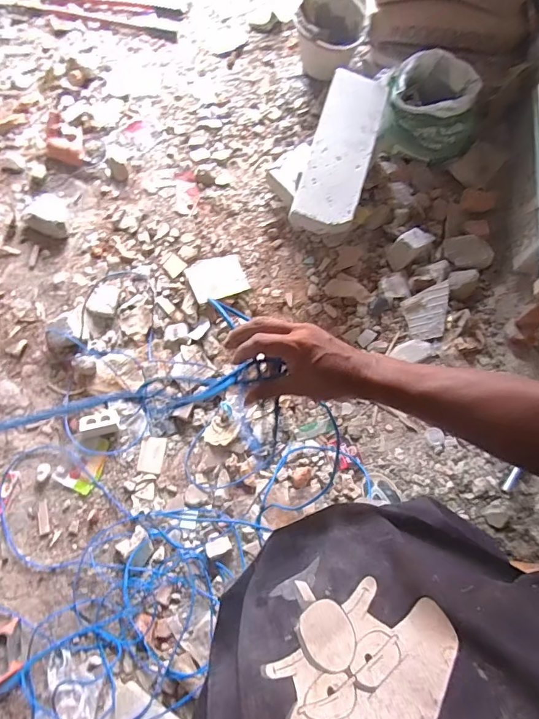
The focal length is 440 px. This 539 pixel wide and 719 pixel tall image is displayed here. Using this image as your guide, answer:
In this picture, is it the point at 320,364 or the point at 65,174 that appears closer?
the point at 320,364

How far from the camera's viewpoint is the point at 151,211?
1.62m

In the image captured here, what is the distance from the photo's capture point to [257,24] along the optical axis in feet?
5.90

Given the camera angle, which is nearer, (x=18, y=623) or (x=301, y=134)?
(x=18, y=623)

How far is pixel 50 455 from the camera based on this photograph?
1.37 meters

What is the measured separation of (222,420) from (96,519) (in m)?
0.47

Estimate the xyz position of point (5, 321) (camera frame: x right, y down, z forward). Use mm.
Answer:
(-901, -129, 1495)

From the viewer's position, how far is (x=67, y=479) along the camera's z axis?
134.7 cm

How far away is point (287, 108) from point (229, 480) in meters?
1.39

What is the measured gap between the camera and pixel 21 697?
1.10 meters

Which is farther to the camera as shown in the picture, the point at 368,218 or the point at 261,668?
the point at 368,218

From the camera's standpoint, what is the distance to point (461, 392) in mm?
417

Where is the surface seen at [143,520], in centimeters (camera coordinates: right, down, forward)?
(-37.2, 47.6, 130.2)

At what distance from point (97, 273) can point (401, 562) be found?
4.891 ft

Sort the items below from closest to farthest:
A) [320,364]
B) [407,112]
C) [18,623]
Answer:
[320,364] < [18,623] < [407,112]

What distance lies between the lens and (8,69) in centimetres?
174.0

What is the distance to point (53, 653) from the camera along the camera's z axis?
1.15m

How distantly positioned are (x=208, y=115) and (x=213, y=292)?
29.32 inches

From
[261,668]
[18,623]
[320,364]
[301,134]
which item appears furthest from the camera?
[301,134]

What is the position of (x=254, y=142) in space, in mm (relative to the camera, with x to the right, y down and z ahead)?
(-57, -825, 1672)

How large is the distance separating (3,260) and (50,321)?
298 mm

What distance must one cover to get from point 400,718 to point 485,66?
1.96m

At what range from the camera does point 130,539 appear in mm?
1278
